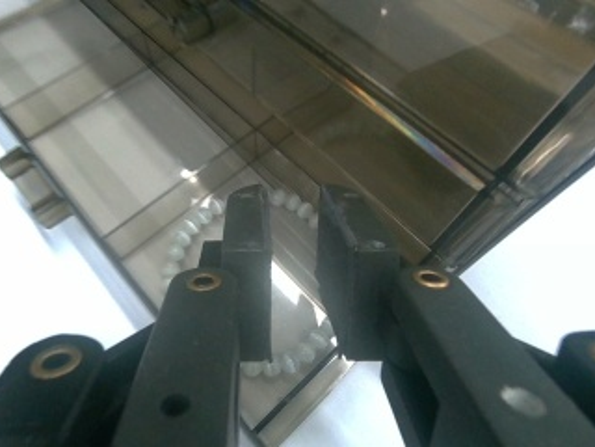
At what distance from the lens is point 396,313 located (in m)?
0.072

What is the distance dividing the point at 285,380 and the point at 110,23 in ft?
0.601

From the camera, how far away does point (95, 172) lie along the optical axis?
153 mm

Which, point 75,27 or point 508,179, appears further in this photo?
point 75,27

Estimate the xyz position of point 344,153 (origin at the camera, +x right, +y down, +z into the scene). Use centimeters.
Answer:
(1.2, -1.8, 10.4)

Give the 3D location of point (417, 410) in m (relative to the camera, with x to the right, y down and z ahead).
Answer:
(0.019, 0.030, 0.065)

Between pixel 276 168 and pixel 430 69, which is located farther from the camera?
pixel 276 168

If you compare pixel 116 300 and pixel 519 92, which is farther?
pixel 116 300

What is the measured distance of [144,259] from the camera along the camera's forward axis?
138 millimetres

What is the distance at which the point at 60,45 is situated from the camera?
0.184 m

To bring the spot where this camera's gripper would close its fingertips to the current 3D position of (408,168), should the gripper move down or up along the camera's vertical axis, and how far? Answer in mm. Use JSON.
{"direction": "up", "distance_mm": 20}

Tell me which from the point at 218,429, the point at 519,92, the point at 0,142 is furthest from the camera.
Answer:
the point at 0,142

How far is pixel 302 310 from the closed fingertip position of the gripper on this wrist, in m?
0.032

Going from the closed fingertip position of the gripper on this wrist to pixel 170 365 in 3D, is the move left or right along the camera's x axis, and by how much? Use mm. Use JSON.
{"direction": "left", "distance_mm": 17}

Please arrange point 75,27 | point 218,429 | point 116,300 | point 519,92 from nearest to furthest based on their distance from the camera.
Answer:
point 218,429 < point 519,92 < point 116,300 < point 75,27

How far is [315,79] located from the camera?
10.5cm

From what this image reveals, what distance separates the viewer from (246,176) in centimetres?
15.8

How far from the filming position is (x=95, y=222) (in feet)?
0.468

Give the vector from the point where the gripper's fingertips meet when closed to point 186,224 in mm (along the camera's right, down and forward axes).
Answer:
(-40, -6, 33)

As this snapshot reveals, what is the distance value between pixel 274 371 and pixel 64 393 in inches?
3.17

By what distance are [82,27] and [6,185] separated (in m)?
0.093

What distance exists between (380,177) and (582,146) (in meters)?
0.042

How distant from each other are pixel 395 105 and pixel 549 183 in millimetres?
33

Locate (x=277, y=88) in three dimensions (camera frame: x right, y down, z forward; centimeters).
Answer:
(-0.6, -4.0, 11.9)

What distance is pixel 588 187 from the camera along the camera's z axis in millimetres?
176

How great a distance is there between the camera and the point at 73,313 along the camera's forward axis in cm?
12.8

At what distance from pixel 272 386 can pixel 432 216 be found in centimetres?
6.8
